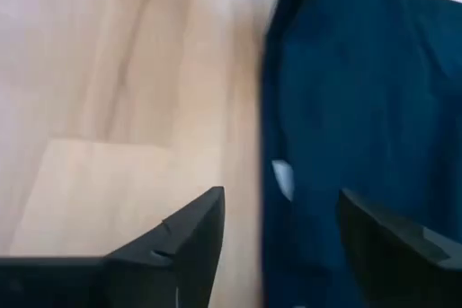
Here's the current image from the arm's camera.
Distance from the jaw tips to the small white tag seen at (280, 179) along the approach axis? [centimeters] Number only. 2.0
